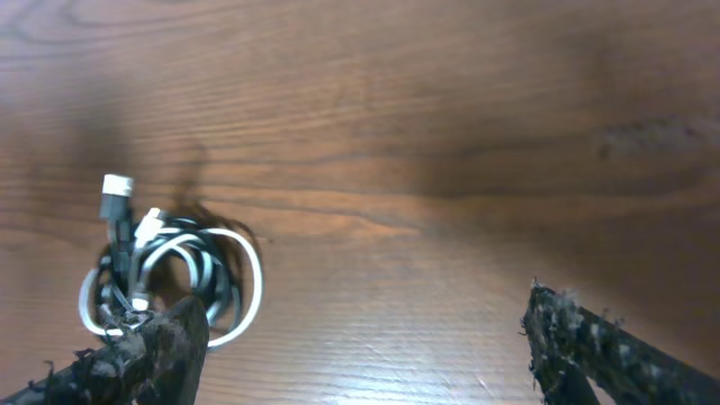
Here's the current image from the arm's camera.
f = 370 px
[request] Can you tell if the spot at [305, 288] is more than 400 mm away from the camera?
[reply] No
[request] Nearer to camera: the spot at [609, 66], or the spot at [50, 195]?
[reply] The spot at [609, 66]
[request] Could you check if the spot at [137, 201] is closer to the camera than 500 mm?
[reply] Yes
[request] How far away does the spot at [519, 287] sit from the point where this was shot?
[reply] 195 mm
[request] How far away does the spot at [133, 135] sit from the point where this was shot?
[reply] 308 mm
